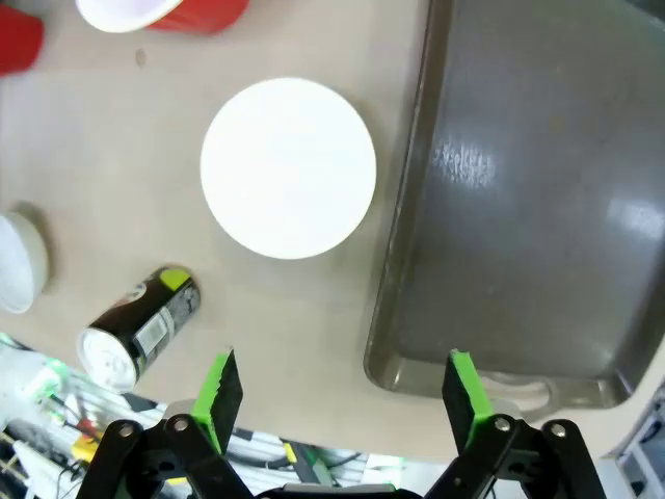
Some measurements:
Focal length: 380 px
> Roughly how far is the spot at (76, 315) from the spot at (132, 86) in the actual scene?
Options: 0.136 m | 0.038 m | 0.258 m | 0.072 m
0.258 m
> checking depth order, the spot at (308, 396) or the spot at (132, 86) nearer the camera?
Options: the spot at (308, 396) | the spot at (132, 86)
the spot at (132, 86)
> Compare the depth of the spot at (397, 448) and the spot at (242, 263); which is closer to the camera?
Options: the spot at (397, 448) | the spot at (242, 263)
the spot at (242, 263)
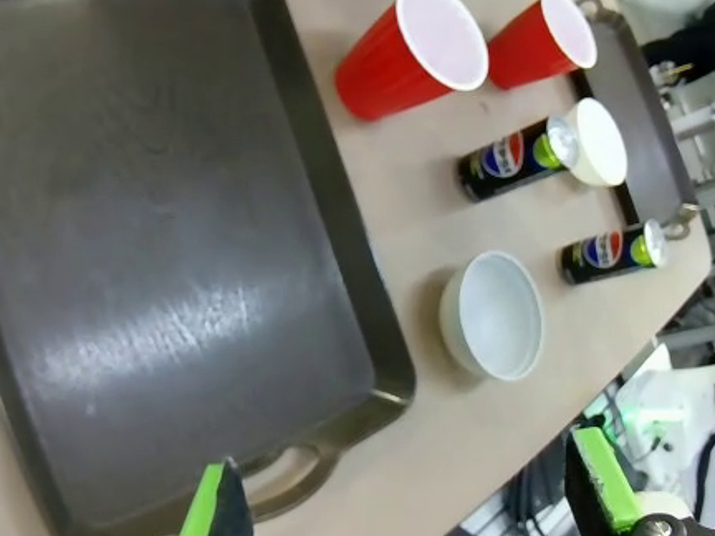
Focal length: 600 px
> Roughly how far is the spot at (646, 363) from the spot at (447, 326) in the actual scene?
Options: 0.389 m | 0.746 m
0.746 m
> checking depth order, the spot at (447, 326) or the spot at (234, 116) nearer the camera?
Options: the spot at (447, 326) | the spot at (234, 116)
the spot at (234, 116)
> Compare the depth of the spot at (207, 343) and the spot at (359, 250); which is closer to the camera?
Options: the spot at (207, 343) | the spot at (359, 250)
the spot at (207, 343)
